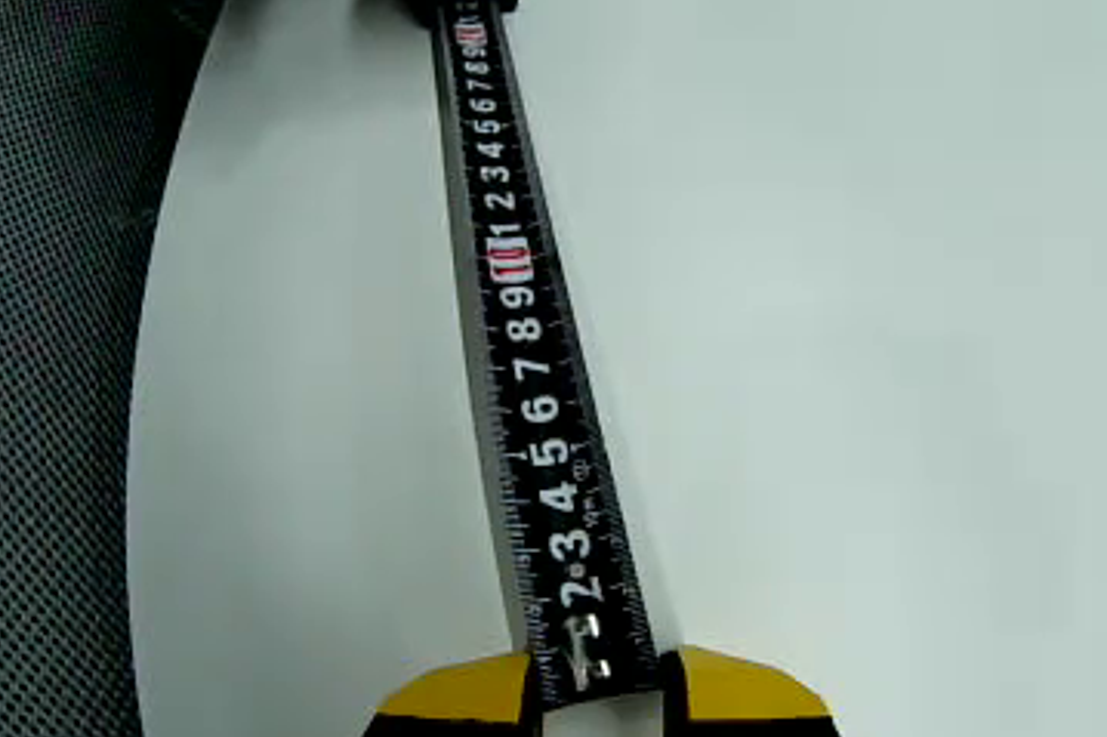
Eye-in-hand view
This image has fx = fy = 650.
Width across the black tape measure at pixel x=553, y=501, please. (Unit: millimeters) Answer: 26 millimeters.
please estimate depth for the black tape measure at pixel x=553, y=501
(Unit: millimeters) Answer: 128 millimeters.
